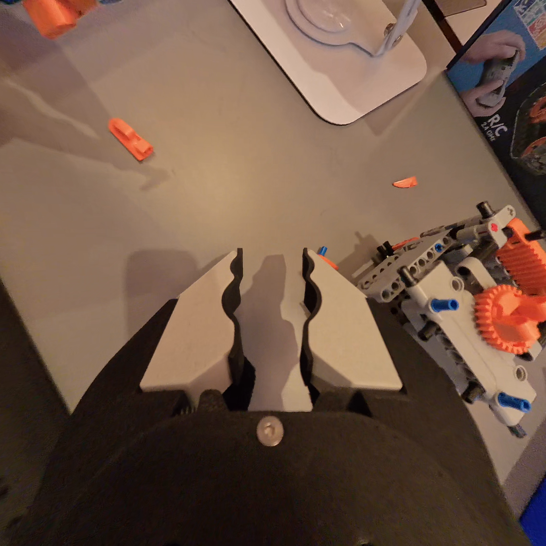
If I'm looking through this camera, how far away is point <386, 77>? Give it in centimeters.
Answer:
around 24.5 cm
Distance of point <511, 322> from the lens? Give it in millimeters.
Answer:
around 92 mm
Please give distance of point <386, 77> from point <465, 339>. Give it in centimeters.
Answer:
around 28.1 cm
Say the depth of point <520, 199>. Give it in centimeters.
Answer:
around 26.2 cm
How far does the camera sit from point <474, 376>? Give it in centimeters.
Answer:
around 9.8 cm
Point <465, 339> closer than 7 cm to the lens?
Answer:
no
